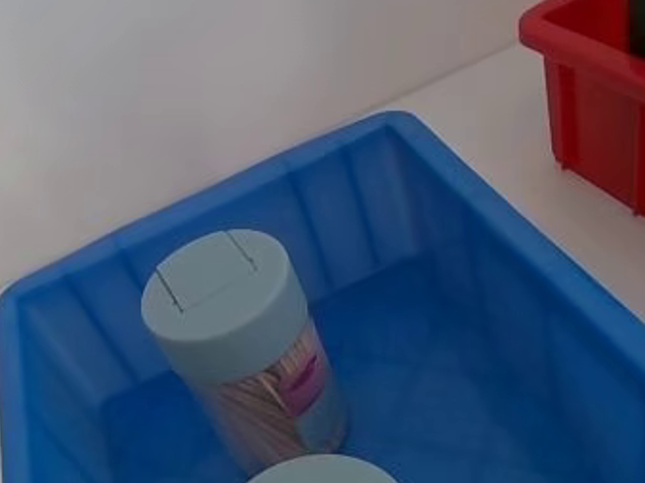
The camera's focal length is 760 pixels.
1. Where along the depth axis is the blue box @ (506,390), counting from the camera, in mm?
266
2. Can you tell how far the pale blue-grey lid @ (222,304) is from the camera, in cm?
20.5
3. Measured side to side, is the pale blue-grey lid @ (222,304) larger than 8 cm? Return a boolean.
false
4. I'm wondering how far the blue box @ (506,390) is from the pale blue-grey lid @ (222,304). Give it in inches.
4.7
